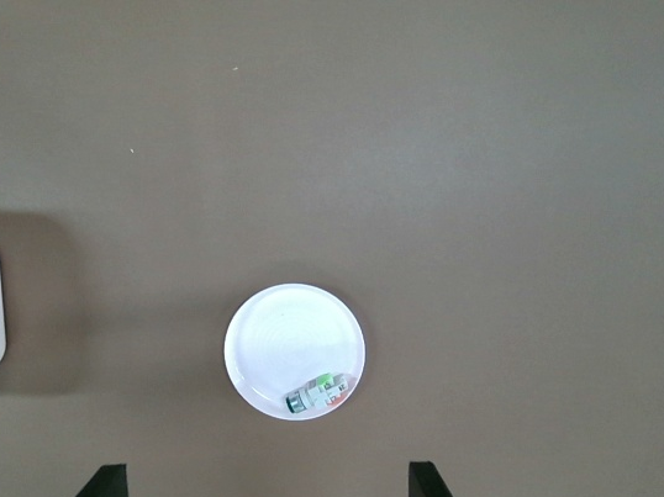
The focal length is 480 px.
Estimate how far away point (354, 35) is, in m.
0.575
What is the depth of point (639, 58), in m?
0.562
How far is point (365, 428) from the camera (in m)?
0.654
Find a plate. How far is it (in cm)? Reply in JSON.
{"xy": [293, 333], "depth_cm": 63.6}
